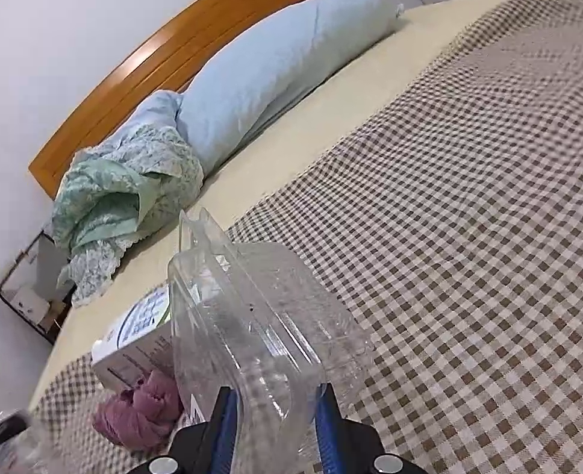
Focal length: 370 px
Query: Range to the surface at (575, 196)? Round it.
Result: 21 centimeters
Query: For this image, determine the depth of the surface at (520, 400). Round it.
Result: 15 centimeters
Query: Does the camera see the surface at (227, 40) from a shorter distance than the surface at (325, 117)?
Result: No
Query: Which lies at the greater depth: the surface at (212, 196) or the surface at (550, 180)?
Result: The surface at (212, 196)
Query: Quick one: depth of the surface at (291, 146)? Round it.
Result: 77 centimeters
Query: What's the distance between the surface at (325, 117) and the surface at (550, 180)? Round it.
Result: 58 centimeters
